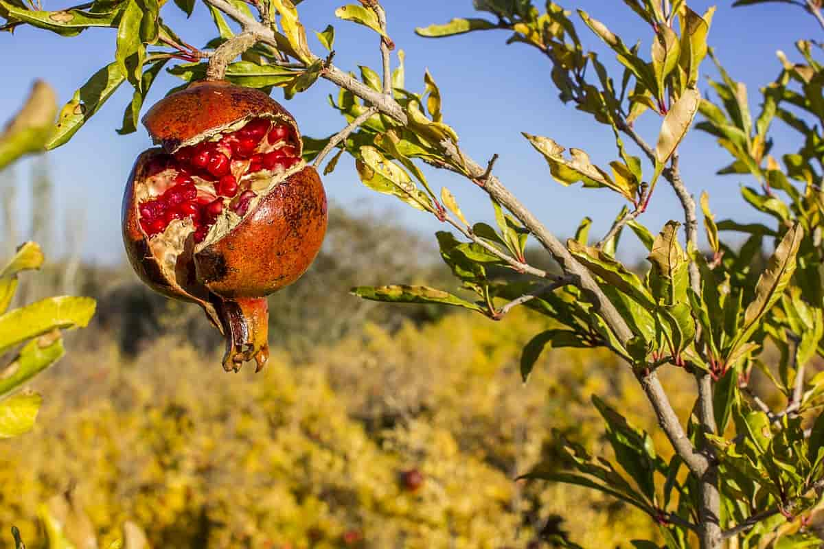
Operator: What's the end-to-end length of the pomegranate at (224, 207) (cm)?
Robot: Approximately 10.6 cm.
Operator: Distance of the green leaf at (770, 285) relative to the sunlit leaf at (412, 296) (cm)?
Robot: Approximately 14.8 cm.
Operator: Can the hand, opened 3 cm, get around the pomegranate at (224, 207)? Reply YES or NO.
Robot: NO.
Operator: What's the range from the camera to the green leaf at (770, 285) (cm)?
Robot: Approximately 43.5 cm.
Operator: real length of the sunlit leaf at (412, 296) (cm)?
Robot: Approximately 5.7 cm.
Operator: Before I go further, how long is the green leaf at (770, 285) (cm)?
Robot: Approximately 6.2 cm.
